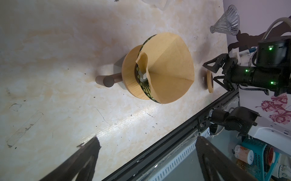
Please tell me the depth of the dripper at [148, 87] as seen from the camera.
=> 12.9 cm
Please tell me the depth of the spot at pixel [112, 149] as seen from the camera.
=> 27.2 cm
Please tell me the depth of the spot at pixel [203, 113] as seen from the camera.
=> 45.6 cm
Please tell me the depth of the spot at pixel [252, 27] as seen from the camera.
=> 51.1 cm
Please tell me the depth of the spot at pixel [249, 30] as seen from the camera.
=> 52.3 cm
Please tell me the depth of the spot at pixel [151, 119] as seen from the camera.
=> 33.1 cm
